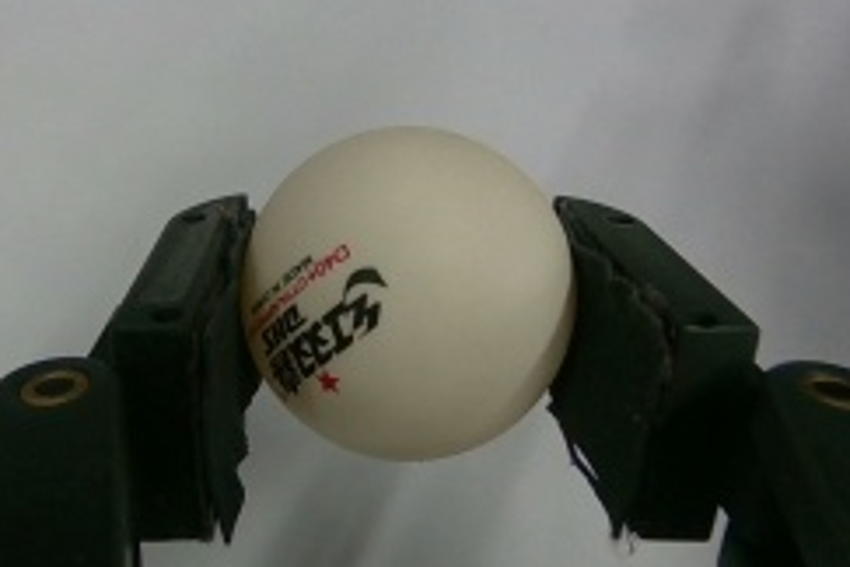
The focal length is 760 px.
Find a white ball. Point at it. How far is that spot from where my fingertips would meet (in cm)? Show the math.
Where the fingertips would meet: pixel (393, 286), depth ~ 11.4 cm
White ball: pixel (407, 281), depth ~ 6.5 cm
Forward = object depth - fingertip depth = 6.5 - 11.4 = -4.9 cm
Right of the fingertips ~ -0.3 cm
Down from the fingertips ~ -0.4 cm
Distance = sqrt(forward**2 + right**2 + down**2) = sqrt((-4.9)**2 + (-0.3)**2 + (-0.4)**2) = 4.9 cm
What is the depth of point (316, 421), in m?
0.07
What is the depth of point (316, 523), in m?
0.14
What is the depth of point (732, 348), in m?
0.07
